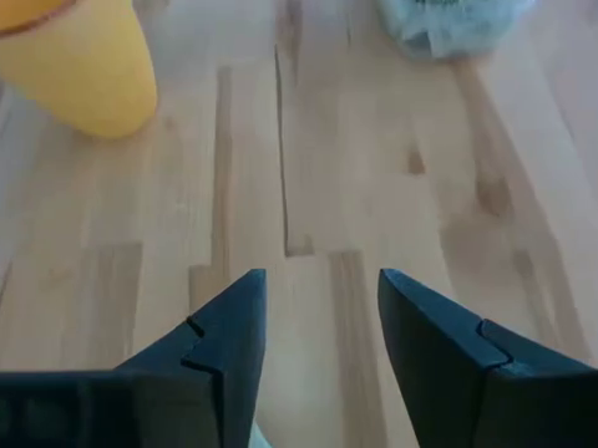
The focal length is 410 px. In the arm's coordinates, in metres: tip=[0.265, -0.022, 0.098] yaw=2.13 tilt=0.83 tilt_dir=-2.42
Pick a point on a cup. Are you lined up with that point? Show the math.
Cup: at (64, 47)
Going straight down, the gripper lands at: (350, 352)
Gap right in the picture ≈ -0.134 m
Gap up in the picture ≈ 0.142 m
Picture right, in the arm's axes = (cos(yaw), sin(yaw)) = (cos(2.13), sin(2.13)) = (-0.531, 0.848)
Picture up, in the arm's axes = (-sin(yaw), cos(yaw)) = (-0.848, -0.531)
Move = gap right * picture right + gap up * picture up = -0.134 * (-0.531, 0.848) + 0.142 * (-0.848, -0.531) = (-0.049, -0.189) m
Goal = tip + move = (0.265, -0.022) + (-0.049, -0.189) = (0.216, -0.211) m
Length of the move = sqrt((-0.049)^2 + (-0.189)^2) = 0.195 m
Lined up (within 0.02 m)? 0.195 >= 0.02, so no
